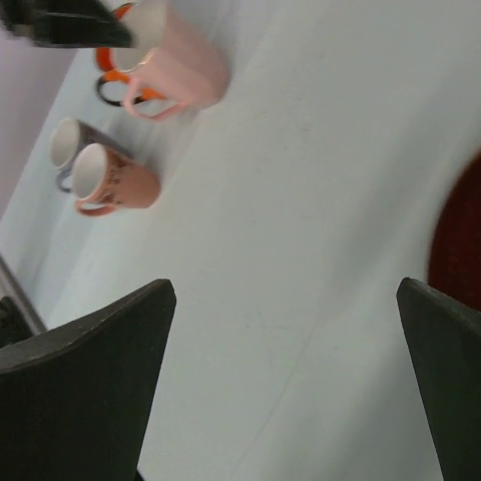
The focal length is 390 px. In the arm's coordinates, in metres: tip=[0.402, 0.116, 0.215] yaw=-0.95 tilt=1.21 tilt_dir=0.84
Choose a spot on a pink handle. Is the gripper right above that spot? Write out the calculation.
Pink handle: at (133, 87)
Spot straight below the gripper: (411, 317)
Gap right in the image ~ -0.243 m
Gap up in the image ~ 0.243 m
Image right, in the arm's axes = (cos(yaw), sin(yaw)) = (cos(-0.95), sin(-0.95)) = (0.582, -0.813)
Image up, in the arm's axes = (-sin(yaw), cos(yaw)) = (0.813, 0.582)
Move = gap right * image right + gap up * image up = -0.243 * (0.582, -0.813) + 0.243 * (0.813, 0.582) = (0.056, 0.339) m
Target = tip + move = (0.402, 0.116) + (0.056, 0.339) = (0.458, 0.455) m
Distance to move = sqrt(0.056**2 + 0.339**2) = 0.344 m
Lined up (within 0.02 m)? 0.344 >= 0.02, so no
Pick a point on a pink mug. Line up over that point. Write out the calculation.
Pink mug: at (170, 60)
Spot straight below the gripper: (411, 317)
Gap right in the image ~ -0.197 m
Gap up in the image ~ 0.263 m
Image right, in the arm's axes = (cos(yaw), sin(yaw)) = (cos(-0.95), sin(-0.95)) = (0.582, -0.813)
Image up, in the arm's axes = (-sin(yaw), cos(yaw)) = (0.813, 0.582)
Move = gap right * image right + gap up * image up = -0.197 * (0.582, -0.813) + 0.263 * (0.813, 0.582) = (0.099, 0.313) m
Target = tip + move = (0.402, 0.116) + (0.099, 0.313) = (0.501, 0.429) m
Distance to move = sqrt(0.099**2 + 0.313**2) = 0.328 m
Lined up to begin with (within 0.02 m)? 0.328 >= 0.02, so no
